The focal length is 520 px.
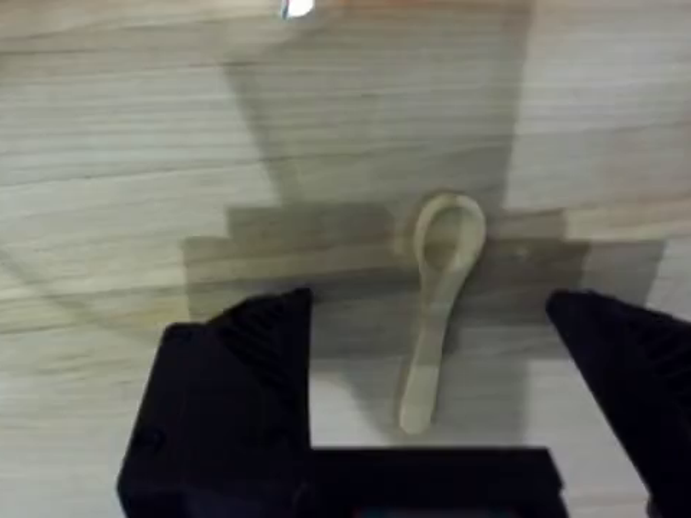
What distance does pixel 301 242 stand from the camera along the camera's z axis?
0.195 meters

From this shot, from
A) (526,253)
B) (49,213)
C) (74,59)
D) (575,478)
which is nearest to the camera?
(74,59)

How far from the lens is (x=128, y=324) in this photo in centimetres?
20.6

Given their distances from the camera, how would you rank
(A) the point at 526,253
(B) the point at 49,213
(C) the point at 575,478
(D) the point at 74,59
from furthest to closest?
(C) the point at 575,478, (A) the point at 526,253, (B) the point at 49,213, (D) the point at 74,59

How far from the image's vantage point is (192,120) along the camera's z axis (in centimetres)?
17.3

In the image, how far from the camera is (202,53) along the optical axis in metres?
0.164

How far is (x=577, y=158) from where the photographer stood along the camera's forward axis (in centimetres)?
18.9

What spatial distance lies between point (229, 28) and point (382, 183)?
7.1 centimetres

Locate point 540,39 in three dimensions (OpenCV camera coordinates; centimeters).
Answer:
(6.1, -6.9, 17.1)

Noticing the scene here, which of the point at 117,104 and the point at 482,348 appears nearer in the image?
the point at 117,104

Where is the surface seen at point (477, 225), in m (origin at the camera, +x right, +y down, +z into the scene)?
(0.048, -0.012, 0.197)

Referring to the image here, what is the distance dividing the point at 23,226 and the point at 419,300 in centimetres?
15.2

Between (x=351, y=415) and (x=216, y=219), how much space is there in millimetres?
108

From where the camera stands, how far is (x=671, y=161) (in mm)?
192

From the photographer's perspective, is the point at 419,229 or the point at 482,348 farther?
the point at 482,348

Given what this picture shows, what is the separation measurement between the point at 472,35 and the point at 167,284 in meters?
0.139

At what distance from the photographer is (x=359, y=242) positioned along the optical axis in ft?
0.647

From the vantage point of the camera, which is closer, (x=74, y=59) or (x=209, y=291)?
(x=74, y=59)

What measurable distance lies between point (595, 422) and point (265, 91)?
204mm

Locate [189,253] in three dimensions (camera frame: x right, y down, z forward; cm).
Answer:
(-5.9, -0.2, 19.4)

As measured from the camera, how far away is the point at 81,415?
0.225 metres

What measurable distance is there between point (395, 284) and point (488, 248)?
0.123ft

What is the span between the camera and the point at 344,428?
238 mm
